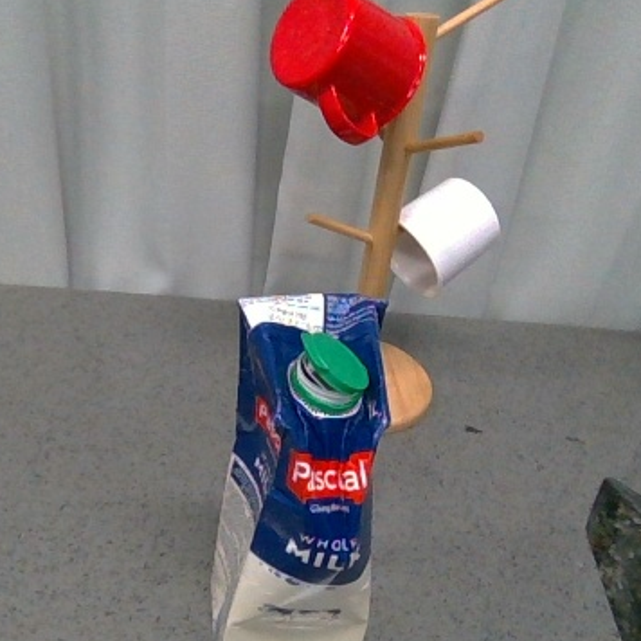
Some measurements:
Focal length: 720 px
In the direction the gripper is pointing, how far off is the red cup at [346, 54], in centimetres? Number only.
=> 36
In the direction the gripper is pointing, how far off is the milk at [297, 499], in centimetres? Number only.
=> 14
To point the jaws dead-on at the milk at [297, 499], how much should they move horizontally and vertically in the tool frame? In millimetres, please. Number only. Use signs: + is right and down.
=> [+22, +120]
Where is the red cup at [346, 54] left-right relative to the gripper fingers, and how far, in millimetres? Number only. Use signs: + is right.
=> +63
